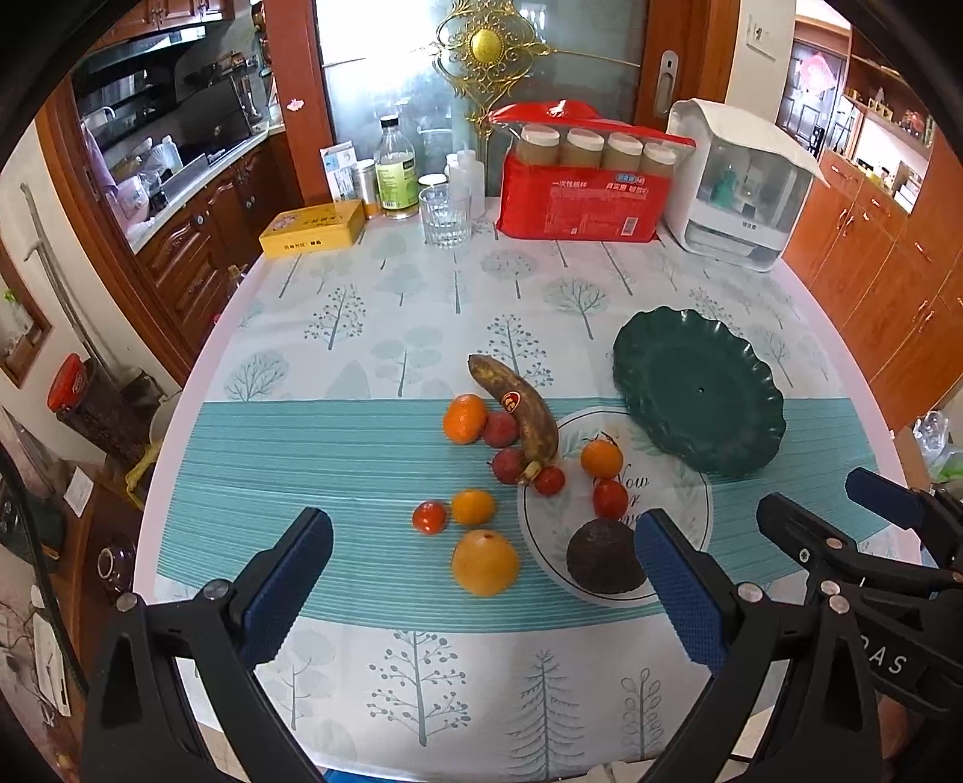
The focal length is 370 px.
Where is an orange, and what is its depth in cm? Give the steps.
Pixel: (466, 417)
Edges: (454, 442), (476, 395)
Span in pixels = sqrt((476 - 454)^2 + (442 - 395)^2) = 52 px
True span: about 4.8 cm
Depth = focal length * true span / span in pixels = 370 * 4.8 / 52 = 34.2 cm
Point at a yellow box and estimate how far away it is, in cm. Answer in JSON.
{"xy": [325, 226], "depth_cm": 53.2}
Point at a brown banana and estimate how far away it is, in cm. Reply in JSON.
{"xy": [513, 393], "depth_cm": 35.5}
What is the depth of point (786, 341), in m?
0.45
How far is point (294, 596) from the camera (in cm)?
8.2
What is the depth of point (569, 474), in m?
0.34
